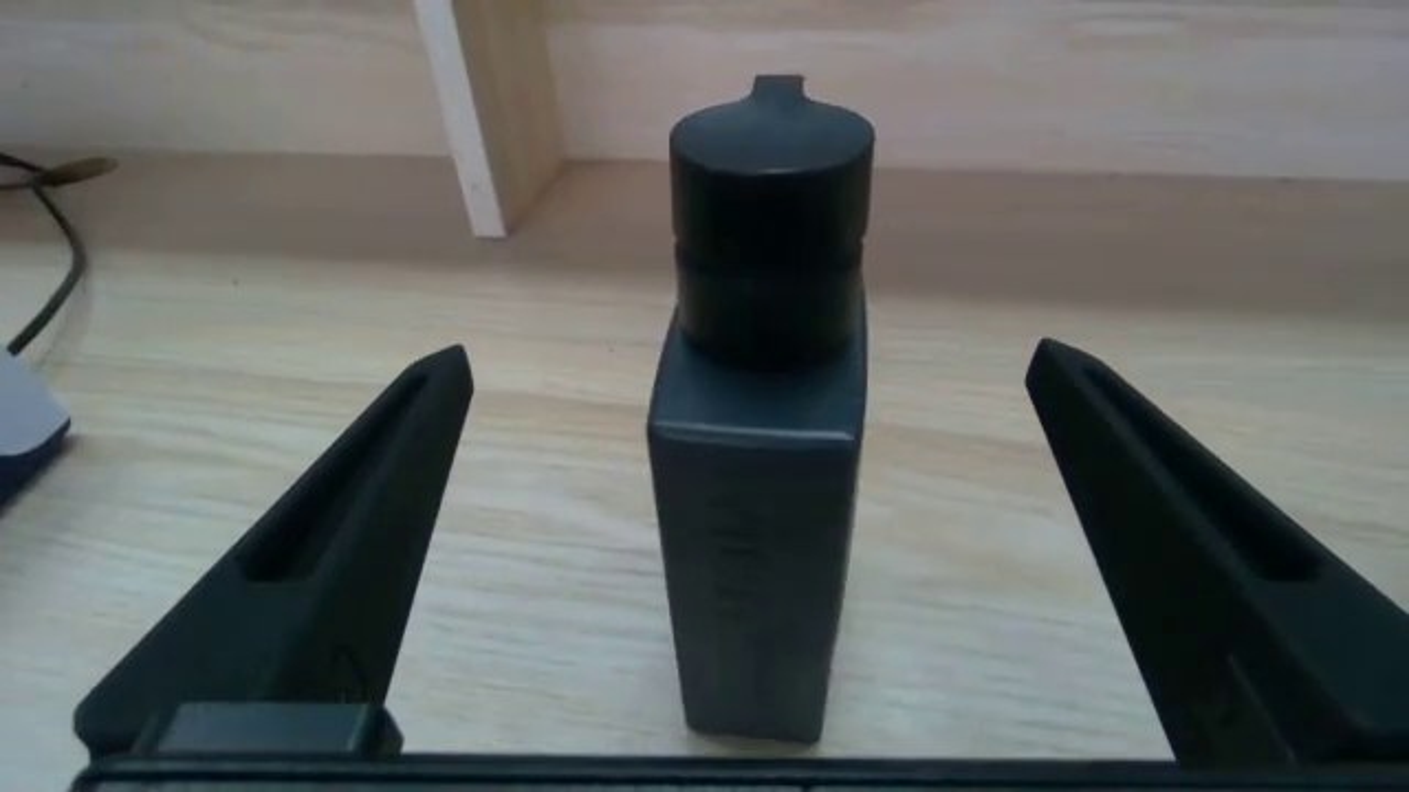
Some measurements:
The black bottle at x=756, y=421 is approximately 3.3 cm in width.
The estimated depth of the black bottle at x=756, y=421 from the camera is 11.0 cm.
